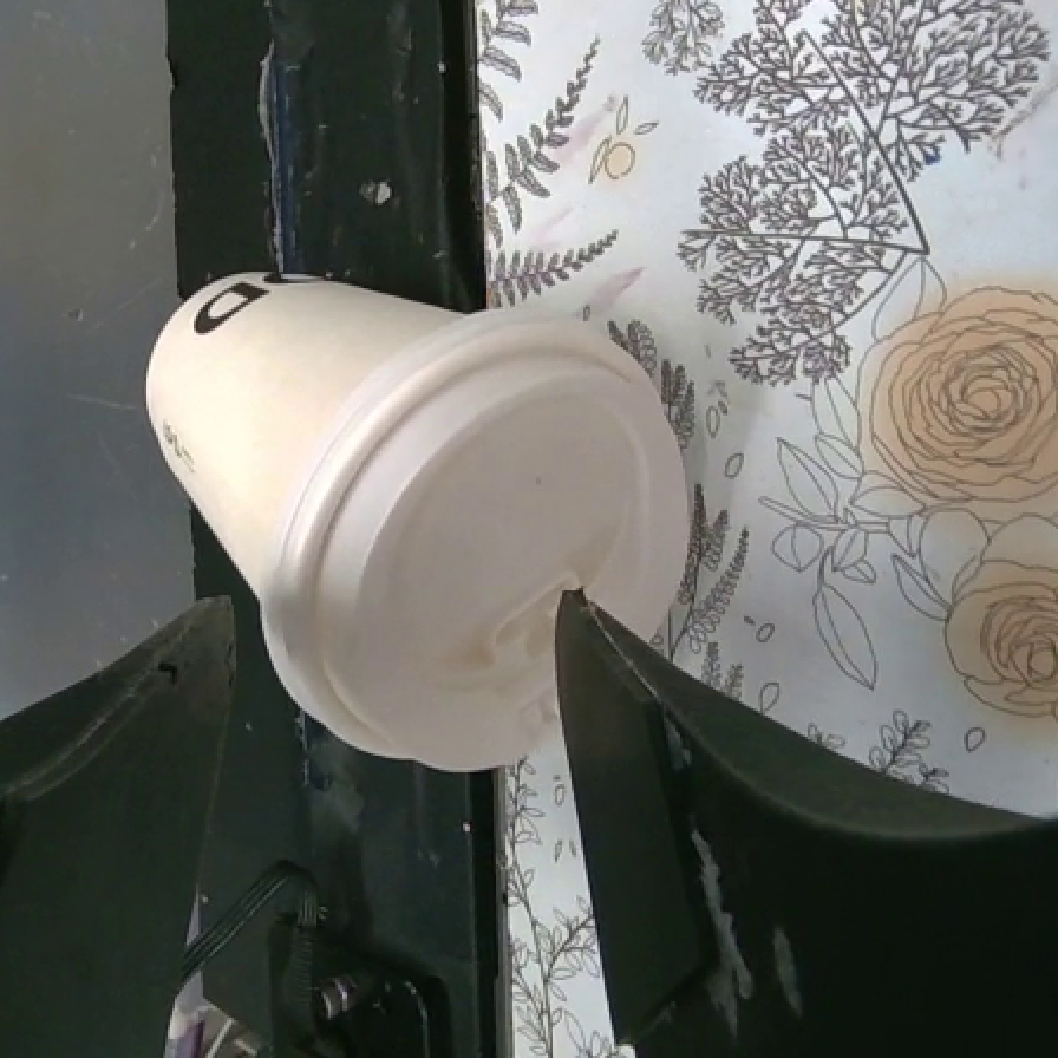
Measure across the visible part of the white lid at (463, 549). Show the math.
Real span ≈ 8.5 cm
Edges: (302, 708), (643, 374)
Span in pixels = √((643 - 302)² + (708 - 374)²) = 477 px
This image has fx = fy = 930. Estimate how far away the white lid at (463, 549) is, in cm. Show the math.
Depth = focal length · real span / span in pixels = 930 · 8.5 / 477 = 16.6 cm
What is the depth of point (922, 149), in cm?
16.4
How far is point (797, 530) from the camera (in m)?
0.183
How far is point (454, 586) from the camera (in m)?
0.160
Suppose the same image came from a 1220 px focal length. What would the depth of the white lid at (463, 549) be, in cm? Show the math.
Depth = focal length · real span / span in pixels = 1220 · 8.5 / 477 = 21.7 cm
